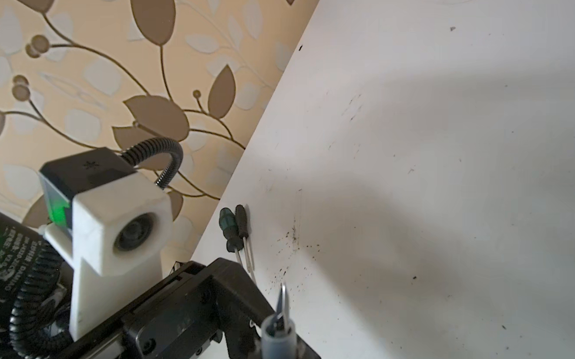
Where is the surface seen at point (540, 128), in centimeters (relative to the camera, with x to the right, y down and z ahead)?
(16.6, -3.0, 20.1)

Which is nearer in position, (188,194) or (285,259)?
(285,259)

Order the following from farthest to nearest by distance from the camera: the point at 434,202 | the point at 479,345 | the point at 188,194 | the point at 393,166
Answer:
the point at 188,194
the point at 393,166
the point at 434,202
the point at 479,345

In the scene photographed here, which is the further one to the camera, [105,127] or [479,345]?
[105,127]

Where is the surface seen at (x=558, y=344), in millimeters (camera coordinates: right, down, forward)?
(138, 80, 148)

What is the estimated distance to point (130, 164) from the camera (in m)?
0.13

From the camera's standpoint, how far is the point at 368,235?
0.907 feet

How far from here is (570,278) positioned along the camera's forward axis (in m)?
0.16

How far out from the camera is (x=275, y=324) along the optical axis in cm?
8.7

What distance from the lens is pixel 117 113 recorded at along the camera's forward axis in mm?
606

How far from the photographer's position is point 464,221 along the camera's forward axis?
212 millimetres

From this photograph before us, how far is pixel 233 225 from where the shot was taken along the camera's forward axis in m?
0.49

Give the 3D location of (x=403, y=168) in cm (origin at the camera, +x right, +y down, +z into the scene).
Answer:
(10.8, -0.8, 27.7)

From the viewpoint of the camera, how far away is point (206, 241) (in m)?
0.61

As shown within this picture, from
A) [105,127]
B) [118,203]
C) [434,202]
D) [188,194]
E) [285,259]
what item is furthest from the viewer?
[188,194]

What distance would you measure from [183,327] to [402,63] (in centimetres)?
32.9

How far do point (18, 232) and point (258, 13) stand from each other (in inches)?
25.07

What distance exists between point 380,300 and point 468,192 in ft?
0.34

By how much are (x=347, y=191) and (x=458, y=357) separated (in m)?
0.18

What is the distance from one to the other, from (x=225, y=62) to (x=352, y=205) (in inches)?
19.48

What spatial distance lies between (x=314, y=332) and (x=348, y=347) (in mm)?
44

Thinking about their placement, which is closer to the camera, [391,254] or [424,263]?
[424,263]

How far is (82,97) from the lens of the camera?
57.5 cm
